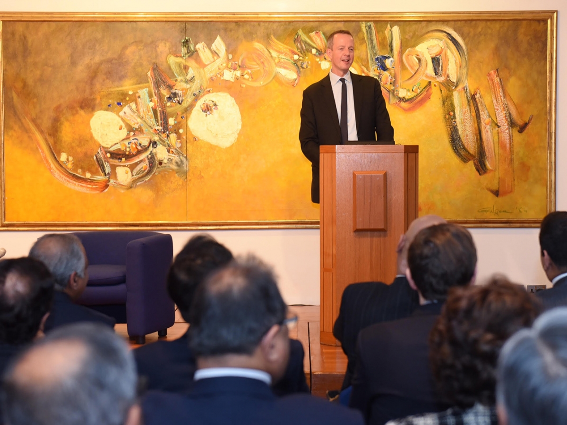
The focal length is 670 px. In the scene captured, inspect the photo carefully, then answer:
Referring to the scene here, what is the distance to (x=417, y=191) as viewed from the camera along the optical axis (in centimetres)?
406

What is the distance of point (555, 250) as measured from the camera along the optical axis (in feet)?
9.76

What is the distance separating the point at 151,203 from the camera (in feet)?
21.2

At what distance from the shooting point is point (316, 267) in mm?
6564

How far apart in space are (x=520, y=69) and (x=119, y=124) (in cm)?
393

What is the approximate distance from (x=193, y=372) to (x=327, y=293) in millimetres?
2302

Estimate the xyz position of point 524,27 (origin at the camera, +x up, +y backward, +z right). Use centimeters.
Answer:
(180, -650, 234)

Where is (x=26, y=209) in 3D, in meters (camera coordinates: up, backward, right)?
(0.03, -6.44, -2.49)

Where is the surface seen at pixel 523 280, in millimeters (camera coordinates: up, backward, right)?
(-677, -6625, 2377)

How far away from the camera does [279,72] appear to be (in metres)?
6.41

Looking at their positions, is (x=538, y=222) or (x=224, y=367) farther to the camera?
(x=538, y=222)

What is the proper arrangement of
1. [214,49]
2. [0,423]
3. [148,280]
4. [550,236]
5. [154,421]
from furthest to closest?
[214,49]
[148,280]
[550,236]
[0,423]
[154,421]

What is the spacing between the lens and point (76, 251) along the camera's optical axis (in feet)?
9.45

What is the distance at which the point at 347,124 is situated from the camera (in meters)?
4.93

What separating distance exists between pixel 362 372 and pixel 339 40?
3.26m

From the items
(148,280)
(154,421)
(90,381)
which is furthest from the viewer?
(148,280)

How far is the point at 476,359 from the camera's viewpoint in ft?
4.56

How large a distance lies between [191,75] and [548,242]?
424cm

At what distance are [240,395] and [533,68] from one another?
601 cm

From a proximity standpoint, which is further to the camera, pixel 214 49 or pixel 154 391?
pixel 214 49

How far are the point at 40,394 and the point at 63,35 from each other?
5.96 metres

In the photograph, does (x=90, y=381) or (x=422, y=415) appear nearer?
(x=90, y=381)

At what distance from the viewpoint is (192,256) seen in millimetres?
2180
